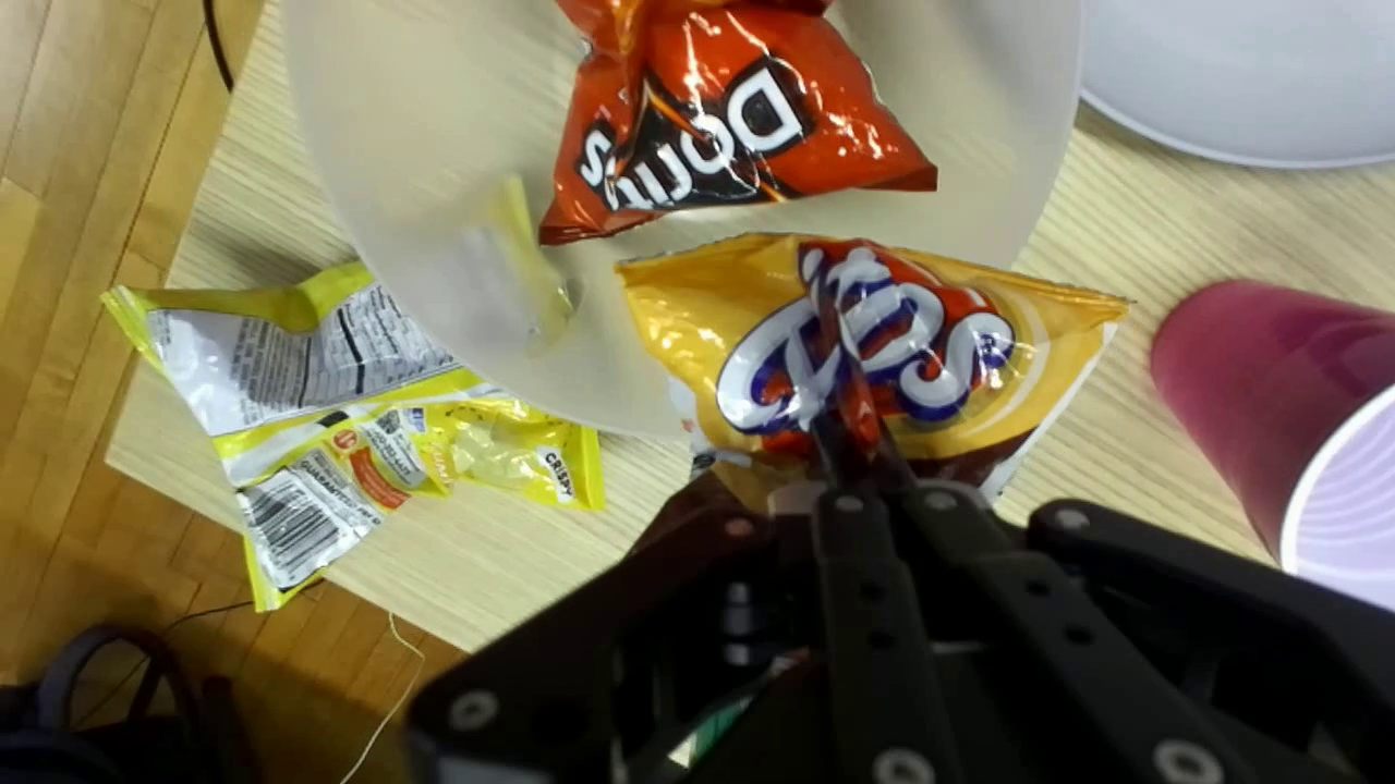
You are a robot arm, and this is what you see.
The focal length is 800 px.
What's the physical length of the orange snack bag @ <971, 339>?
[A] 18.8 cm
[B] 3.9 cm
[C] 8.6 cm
C
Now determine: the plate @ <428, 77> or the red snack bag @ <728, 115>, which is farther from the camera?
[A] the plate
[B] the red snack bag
A
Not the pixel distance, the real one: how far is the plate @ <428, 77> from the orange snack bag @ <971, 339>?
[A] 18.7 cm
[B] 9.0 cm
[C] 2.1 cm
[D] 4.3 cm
A
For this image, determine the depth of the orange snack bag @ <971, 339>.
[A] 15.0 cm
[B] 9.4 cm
A
